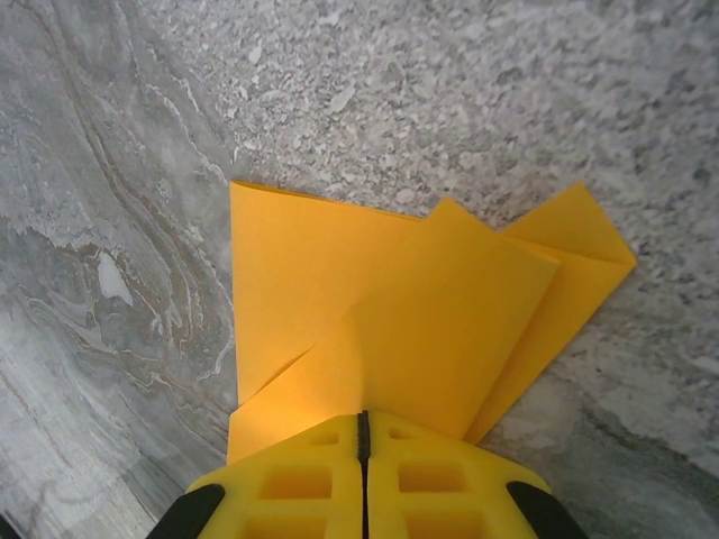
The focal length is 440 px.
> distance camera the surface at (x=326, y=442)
78 mm
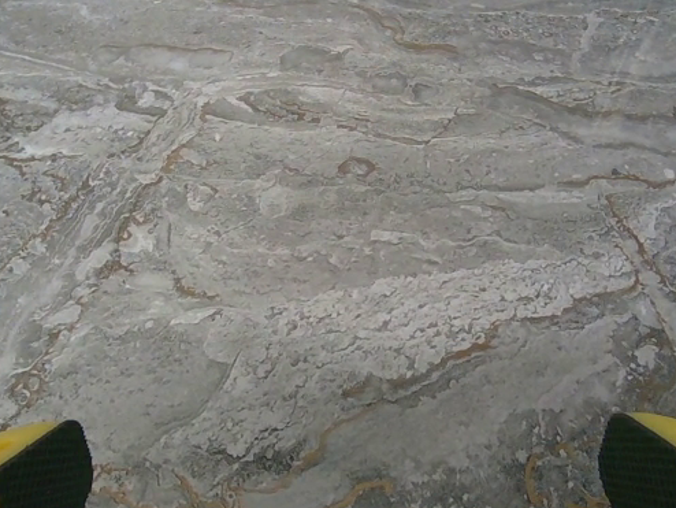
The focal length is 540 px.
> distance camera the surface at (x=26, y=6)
293 mm
